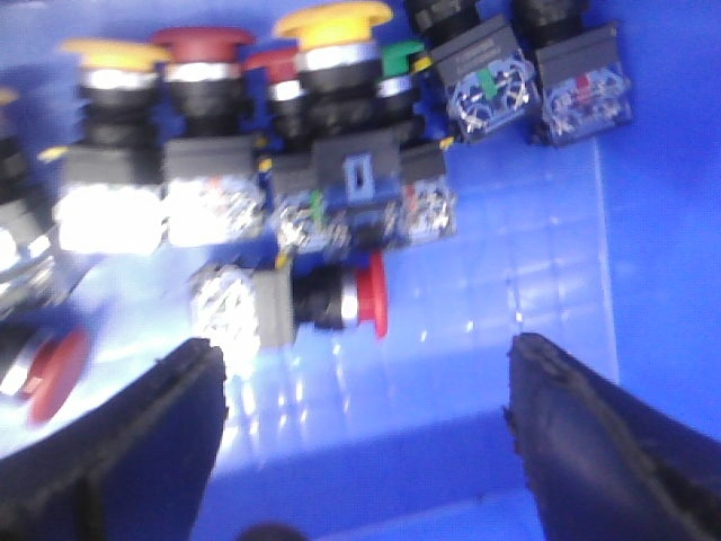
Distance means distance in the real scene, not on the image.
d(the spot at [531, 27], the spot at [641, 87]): 5.0 cm
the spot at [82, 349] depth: 22.8 cm
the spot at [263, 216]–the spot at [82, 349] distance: 9.5 cm
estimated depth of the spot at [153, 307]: 23.6 cm
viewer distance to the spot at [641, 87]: 22.0 cm
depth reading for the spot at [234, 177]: 20.6 cm
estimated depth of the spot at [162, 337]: 23.9 cm
